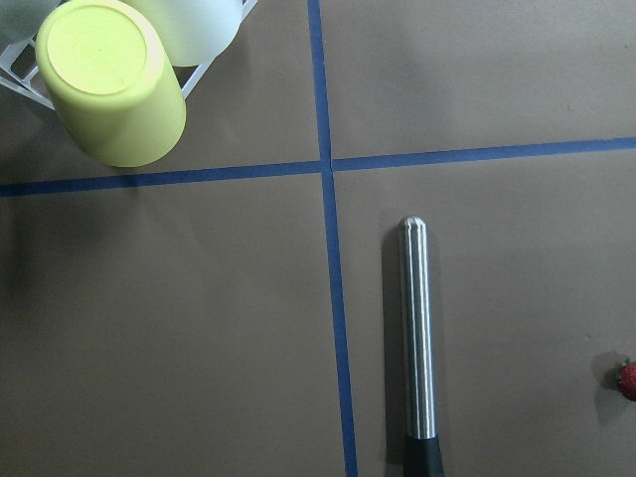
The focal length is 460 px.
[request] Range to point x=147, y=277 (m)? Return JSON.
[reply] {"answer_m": 0.370}
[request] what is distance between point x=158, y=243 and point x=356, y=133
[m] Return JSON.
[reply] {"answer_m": 0.182}
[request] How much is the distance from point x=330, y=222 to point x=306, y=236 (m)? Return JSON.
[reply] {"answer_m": 0.022}
